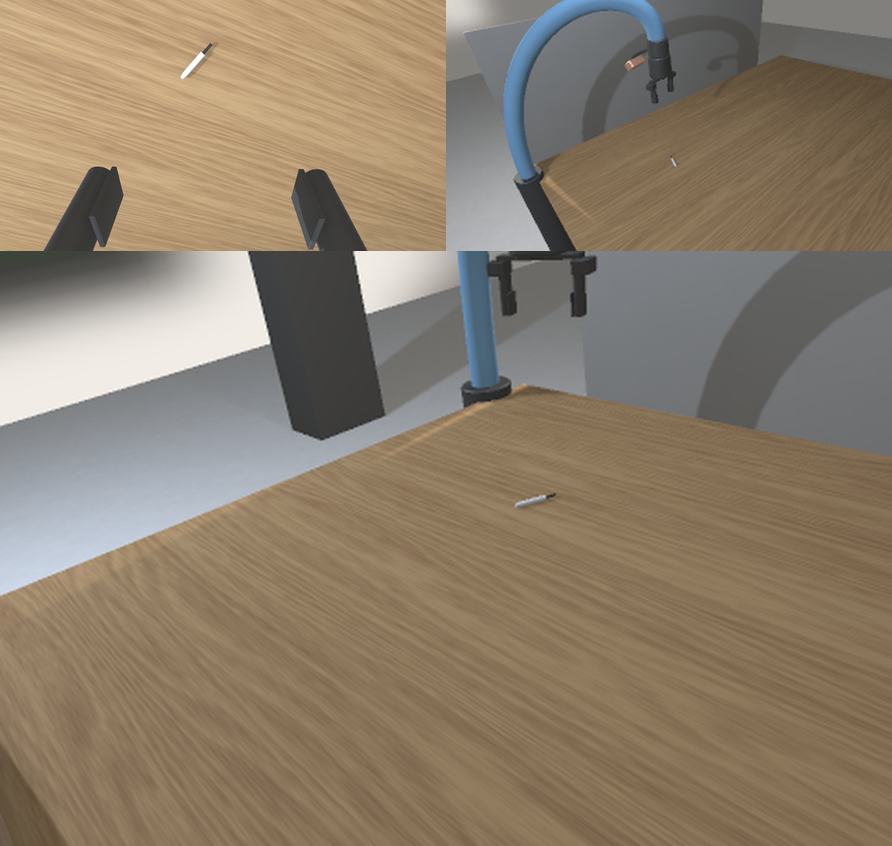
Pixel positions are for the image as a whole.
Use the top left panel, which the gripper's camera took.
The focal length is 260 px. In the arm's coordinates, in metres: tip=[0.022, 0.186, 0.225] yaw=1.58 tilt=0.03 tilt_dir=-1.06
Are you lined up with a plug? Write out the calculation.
Plug: pixel (195, 62)
Spot straight below the gripper: (214, 37)
Offset right in the picture ≈ -0.021 m
Offset up in the picture ≈ -0.028 m
Picture right, in the arm's axes = (cos(yaw), sin(yaw)) = (cos(1.58), sin(1.58)) = (-0.009, 1.000)
Picture up, in the arm's axes = (-sin(yaw), cos(yaw)) = (-1.000, -0.009)
Move = offset right × picture right + offset up × picture up = -0.021 × (-0.009, 1.000) + (-0.028) × (-1.000, -0.009) = (0.028, -0.021) m
Target = tip + move = (0.022, 0.186) + (0.028, -0.021) = (0.050, 0.165) m
Length of the move = √(0.028² + (-0.021)²) = 0.035 m
Lined up (within 0.02 m)? 0.035 ≥ 0.02, so no
